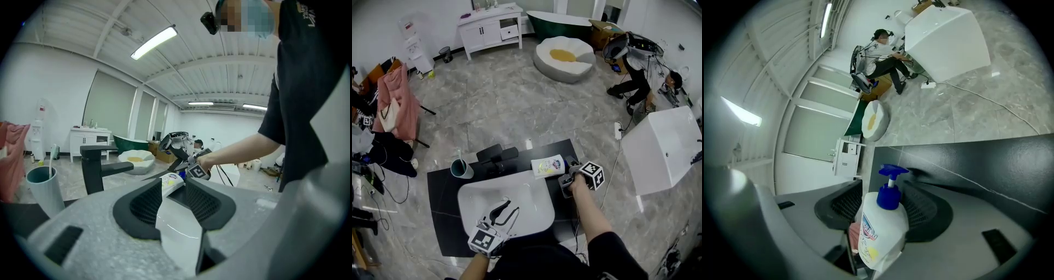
estimated depth of the bottle seen at (170, 179) = 1.0 feet.
depth reading for the spot at pixel (214, 122) = 14.5 feet.
the spot at pixel (222, 101) distance to camera = 11.6 feet.
lens-to-spot at pixel (161, 126) distance = 14.3 feet.
